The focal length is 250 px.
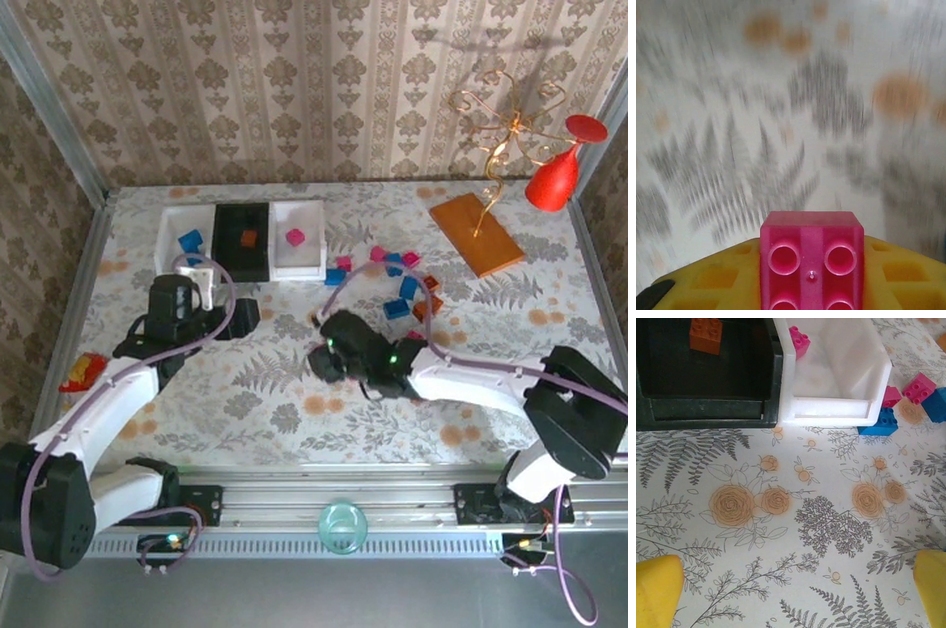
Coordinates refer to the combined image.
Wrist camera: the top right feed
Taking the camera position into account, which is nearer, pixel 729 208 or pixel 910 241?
pixel 910 241

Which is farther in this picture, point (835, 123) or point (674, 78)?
point (674, 78)

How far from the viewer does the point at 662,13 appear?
0.289 meters

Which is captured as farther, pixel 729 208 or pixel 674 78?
pixel 674 78

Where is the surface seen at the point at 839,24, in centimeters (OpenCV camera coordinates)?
(4.4, -11.8, 22.4)

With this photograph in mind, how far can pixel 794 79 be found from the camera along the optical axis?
8.64 inches

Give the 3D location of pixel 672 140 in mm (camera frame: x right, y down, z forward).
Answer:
(-107, -13, 233)

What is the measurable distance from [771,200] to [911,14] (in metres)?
0.196

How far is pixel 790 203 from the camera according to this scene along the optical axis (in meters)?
0.189

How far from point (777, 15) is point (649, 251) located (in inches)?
9.39

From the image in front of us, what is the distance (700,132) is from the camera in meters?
0.228

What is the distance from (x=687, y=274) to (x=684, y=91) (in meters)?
0.215

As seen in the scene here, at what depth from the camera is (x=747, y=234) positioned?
0.190 metres

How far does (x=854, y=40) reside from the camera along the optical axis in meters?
0.216

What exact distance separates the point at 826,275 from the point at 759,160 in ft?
0.464

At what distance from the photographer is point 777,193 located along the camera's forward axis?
0.634 ft

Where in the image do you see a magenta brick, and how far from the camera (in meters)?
(812, 250), 0.072 meters

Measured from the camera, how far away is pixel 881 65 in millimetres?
202
